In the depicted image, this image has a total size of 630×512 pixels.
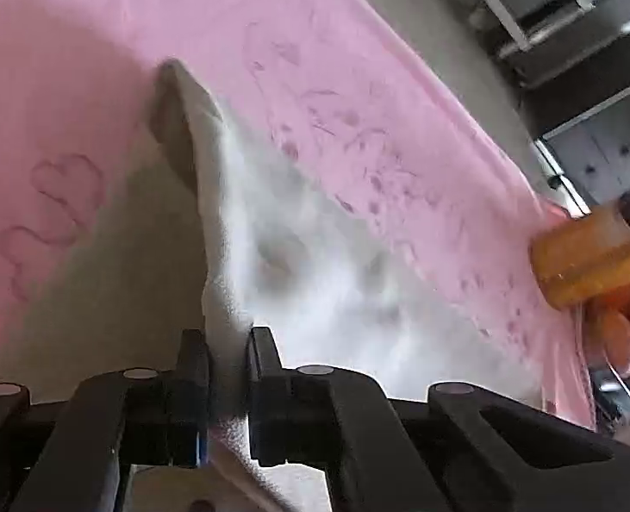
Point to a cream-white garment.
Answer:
[317,275]

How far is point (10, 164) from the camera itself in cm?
24.2

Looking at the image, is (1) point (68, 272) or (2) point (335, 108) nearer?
(1) point (68, 272)

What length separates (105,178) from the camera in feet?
0.919

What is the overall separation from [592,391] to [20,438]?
72.4cm

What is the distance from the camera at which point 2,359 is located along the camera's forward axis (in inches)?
8.22

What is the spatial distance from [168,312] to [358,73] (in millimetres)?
337

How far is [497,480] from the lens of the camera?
0.074 metres

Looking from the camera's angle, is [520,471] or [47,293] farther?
[47,293]

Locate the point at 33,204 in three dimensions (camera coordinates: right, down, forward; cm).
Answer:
(-11.5, -2.0, 24.5)

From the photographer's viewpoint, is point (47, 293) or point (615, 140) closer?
point (47, 293)

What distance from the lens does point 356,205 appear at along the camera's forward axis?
1.452 ft

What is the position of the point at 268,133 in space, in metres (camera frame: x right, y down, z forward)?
(-0.029, -0.076, 0.395)

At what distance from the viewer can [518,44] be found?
232.7 centimetres

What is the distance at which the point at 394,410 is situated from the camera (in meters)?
0.093

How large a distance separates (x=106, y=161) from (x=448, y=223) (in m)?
0.343

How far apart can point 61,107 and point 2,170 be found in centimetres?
5.1

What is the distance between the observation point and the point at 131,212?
279 mm
